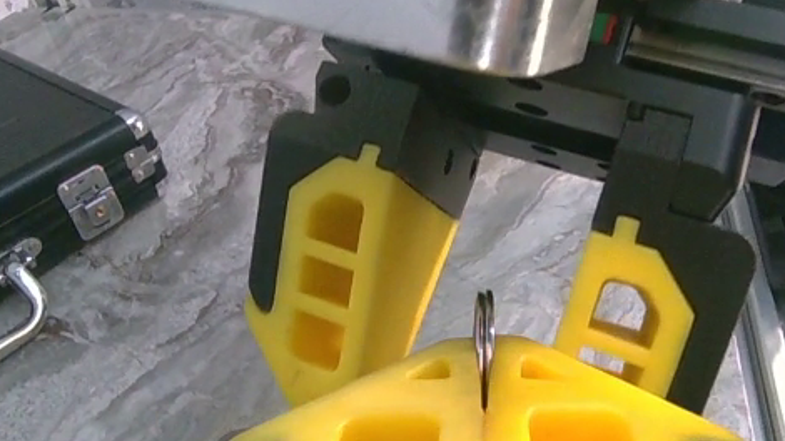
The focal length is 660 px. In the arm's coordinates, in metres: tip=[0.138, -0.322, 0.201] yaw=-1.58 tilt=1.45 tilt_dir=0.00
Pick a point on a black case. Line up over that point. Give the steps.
Black case: at (19, 137)
Where the gripper would land: (480, 378)
Offset right in the image ~ -0.277 m
Offset up in the image ~ 0.254 m
Image right, in the arm's axes = (cos(yaw), sin(yaw)) = (cos(-1.58), sin(-1.58)) = (-0.009, -1.000)
Image up, in the arm's axes = (-sin(yaw), cos(yaw)) = (1.000, -0.009)
Move = offset right * image right + offset up * image up = -0.277 * (-0.009, -1.000) + 0.254 * (1.000, -0.009) = (0.256, 0.275) m
Target = tip + move = (0.138, -0.322) + (0.256, 0.275) = (0.394, -0.047) m
Distance to move = sqrt(0.256**2 + 0.275**2) = 0.376 m
Lined up already (within 0.02 m)? 0.376 >= 0.02, so no
